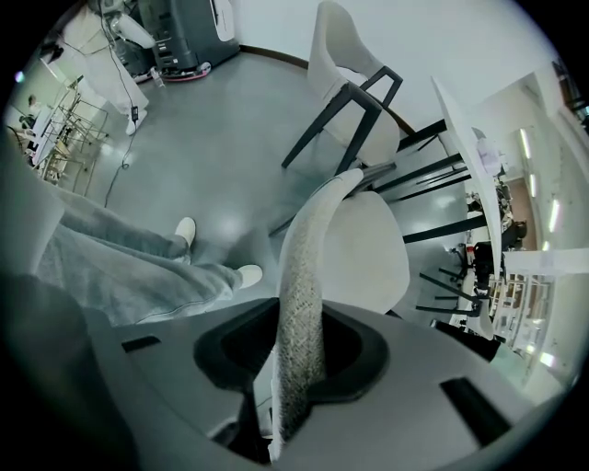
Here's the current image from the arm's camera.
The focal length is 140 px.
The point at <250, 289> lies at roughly 74.0 cm from the camera.
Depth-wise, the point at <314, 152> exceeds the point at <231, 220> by 14.7 cm.
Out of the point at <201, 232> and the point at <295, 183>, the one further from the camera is the point at <295, 183>.
